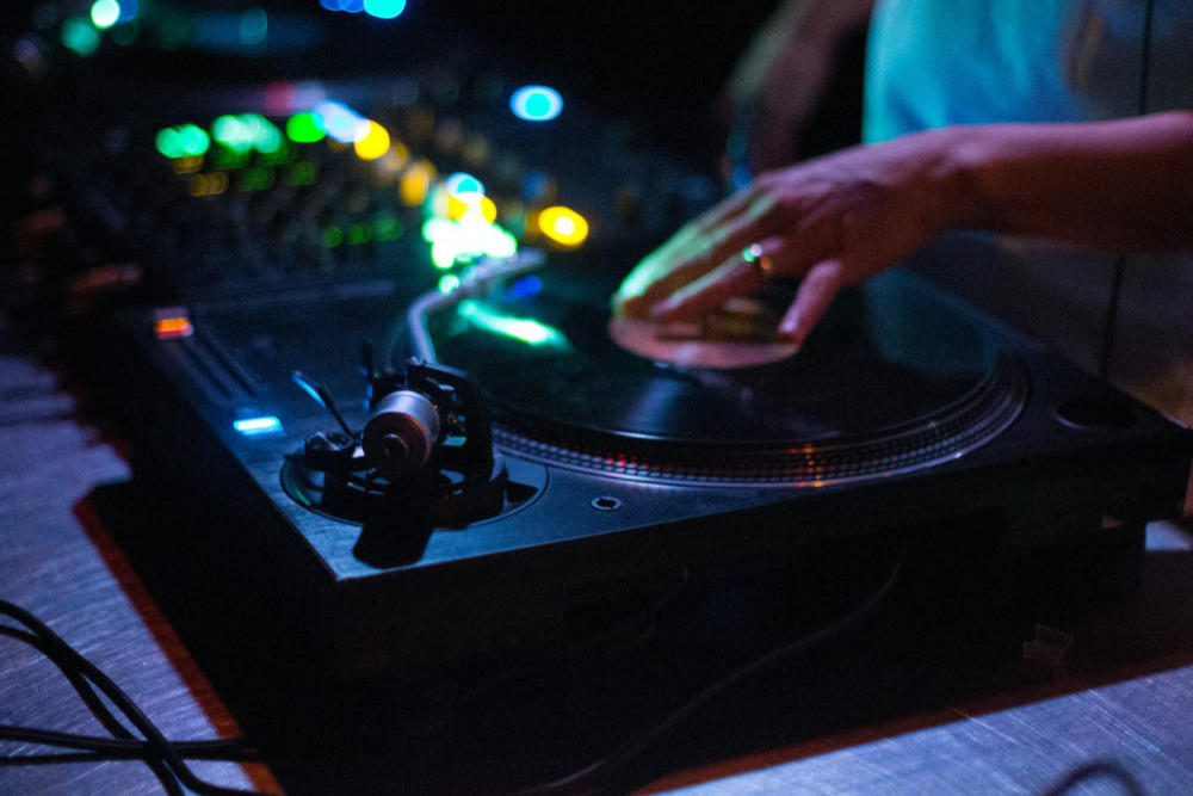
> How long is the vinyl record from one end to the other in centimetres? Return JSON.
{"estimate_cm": 31}
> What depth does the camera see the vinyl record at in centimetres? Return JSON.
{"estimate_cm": 100}
